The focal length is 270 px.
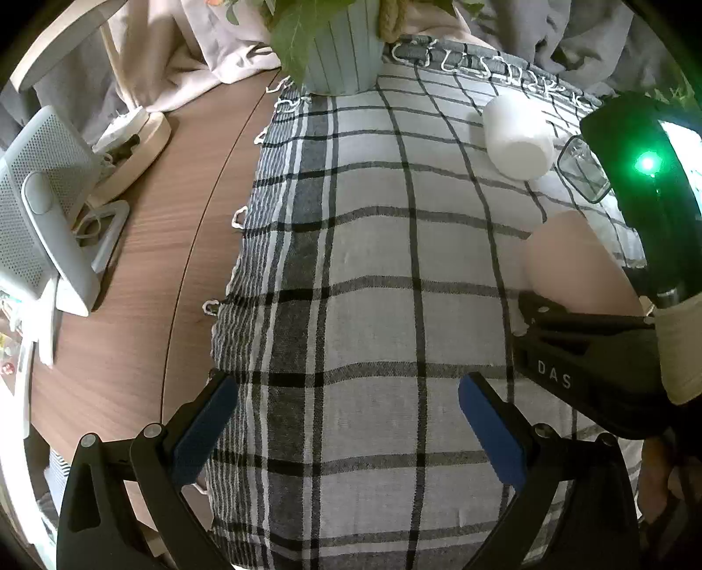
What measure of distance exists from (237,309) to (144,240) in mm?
150

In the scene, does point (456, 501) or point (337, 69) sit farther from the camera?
point (337, 69)

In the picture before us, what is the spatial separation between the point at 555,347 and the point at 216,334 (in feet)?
0.628

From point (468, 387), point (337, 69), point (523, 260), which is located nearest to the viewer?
point (468, 387)

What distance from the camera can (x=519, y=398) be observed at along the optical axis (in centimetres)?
13.7

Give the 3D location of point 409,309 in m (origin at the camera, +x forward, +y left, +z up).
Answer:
(0.162, -0.038, -0.007)

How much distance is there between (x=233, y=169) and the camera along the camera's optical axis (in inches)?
8.95

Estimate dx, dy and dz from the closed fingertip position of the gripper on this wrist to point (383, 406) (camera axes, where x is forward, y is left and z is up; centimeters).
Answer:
(1.3, -2.0, -2.7)

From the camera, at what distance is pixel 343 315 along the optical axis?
0.536 ft

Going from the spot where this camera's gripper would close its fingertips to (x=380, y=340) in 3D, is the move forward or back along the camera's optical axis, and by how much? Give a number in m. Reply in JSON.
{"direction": "forward", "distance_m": 0.026}

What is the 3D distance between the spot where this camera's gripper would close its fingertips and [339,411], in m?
0.033

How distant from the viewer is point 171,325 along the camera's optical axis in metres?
0.174

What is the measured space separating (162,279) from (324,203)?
5.94 inches

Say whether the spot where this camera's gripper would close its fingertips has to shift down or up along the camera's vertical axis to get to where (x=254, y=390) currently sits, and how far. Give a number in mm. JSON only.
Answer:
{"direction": "down", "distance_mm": 22}

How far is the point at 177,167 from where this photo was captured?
9.58 inches

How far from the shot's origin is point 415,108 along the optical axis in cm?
24.3

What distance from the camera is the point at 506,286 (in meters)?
0.164

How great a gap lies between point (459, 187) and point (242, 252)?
17.8cm

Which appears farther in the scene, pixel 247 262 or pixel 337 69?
pixel 337 69

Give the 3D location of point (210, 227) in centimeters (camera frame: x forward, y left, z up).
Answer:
(20.2, 11.6, 5.9)

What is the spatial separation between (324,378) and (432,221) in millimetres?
130

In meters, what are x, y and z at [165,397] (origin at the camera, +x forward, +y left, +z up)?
(0.154, 0.134, -0.073)

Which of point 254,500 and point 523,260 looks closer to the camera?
point 254,500

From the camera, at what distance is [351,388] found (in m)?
0.148

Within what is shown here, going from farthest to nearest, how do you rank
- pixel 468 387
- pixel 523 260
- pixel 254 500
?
pixel 523 260 → pixel 254 500 → pixel 468 387

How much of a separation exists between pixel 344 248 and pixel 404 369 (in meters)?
0.087

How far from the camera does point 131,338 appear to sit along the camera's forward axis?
0.564 feet
